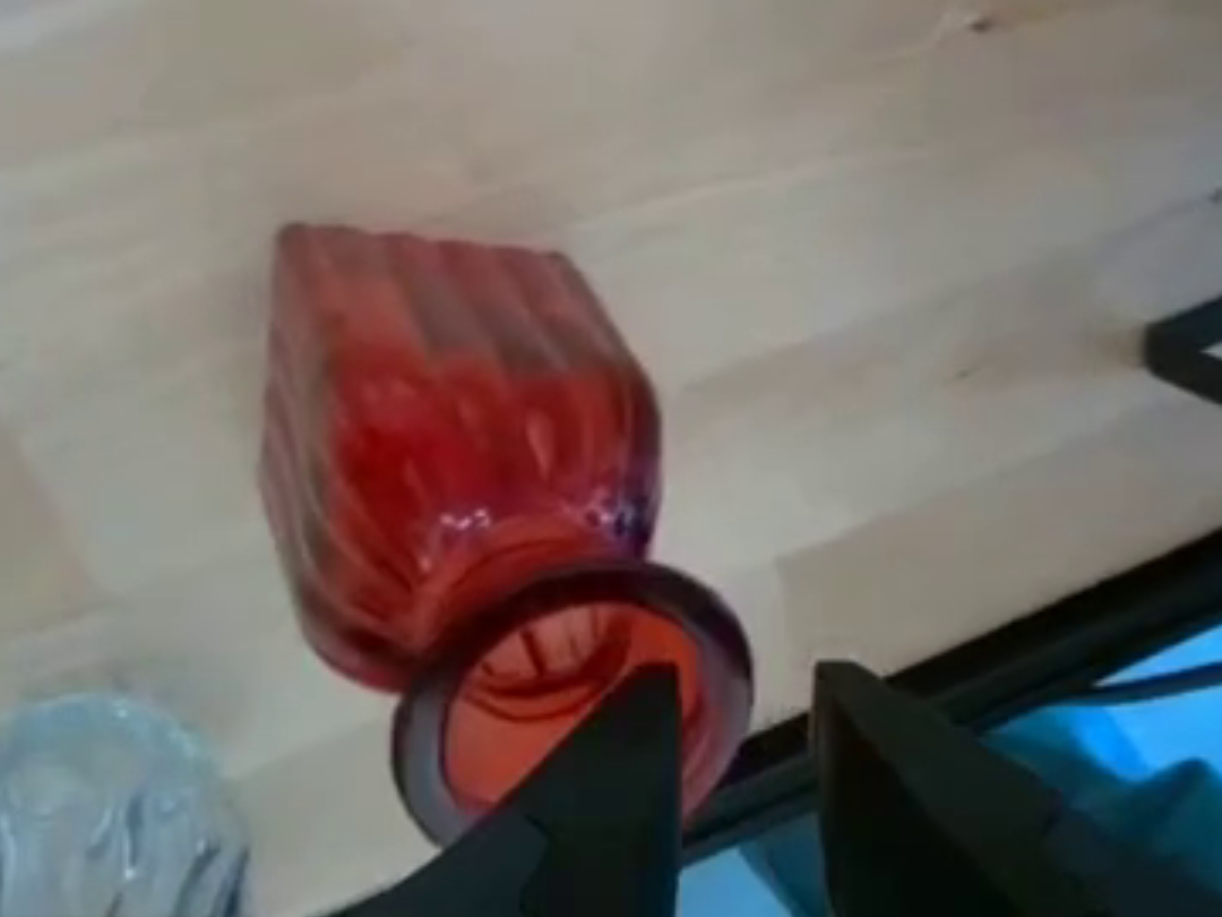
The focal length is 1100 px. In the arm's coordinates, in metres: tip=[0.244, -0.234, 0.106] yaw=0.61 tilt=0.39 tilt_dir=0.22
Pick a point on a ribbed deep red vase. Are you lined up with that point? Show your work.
Ribbed deep red vase: at (446, 450)
Spot straight below the gripper: (481, 356)
Gap right in the picture ≈ -0.020 m
Gap up in the picture ≈ 0.015 m (measured in the arm's xy plane; from this camera angle, the point appears below the landing spot)
Picture right, in the arm's axes = (cos(yaw), sin(yaw)) = (cos(0.61), sin(0.61)) = (0.820, 0.573)
Picture up, in the arm's axes = (-sin(yaw), cos(yaw)) = (-0.573, 0.820)
Move = gap right × picture right + gap up × picture up = -0.020 × (0.820, 0.573) + 0.015 × (-0.573, 0.820) = (-0.025, 0.001) m
New position = tip + move = (0.244, -0.234) + (-0.025, 0.001) = (0.219, -0.233) m
Length of the move = √((-0.025)² + 0.001²) = 0.025 m
Lined up (within 0.02 m)? 0.025 ≥ 0.02, so no
